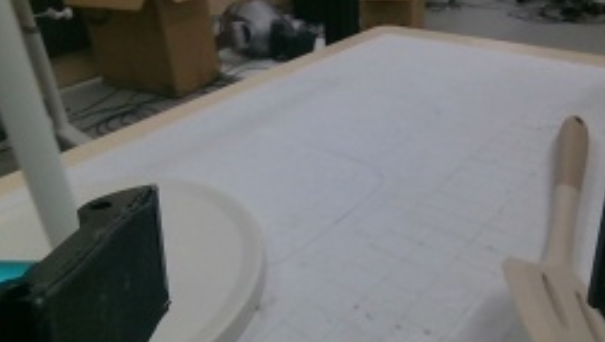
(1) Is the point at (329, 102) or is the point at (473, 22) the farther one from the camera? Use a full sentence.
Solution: Out of the point at (329, 102) and the point at (473, 22), the one further from the camera is the point at (473, 22).
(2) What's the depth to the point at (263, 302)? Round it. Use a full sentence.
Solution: The camera is separated from the point at (263, 302) by 11 in.
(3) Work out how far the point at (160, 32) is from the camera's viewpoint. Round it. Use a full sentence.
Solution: The point at (160, 32) appears at a camera distance of 88 in.
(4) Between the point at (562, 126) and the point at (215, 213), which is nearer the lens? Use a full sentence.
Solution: Looking at the point at (215, 213) and the point at (562, 126), the camera sits closer to the point at (215, 213).
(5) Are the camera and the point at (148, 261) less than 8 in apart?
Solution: yes
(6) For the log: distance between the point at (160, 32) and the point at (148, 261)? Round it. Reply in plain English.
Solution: Straight-line distance, the point at (160, 32) to the point at (148, 261): 90 in.
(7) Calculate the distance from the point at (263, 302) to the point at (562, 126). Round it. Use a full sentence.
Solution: The Euclidean distance from the point at (263, 302) to the point at (562, 126) measures 11 in.
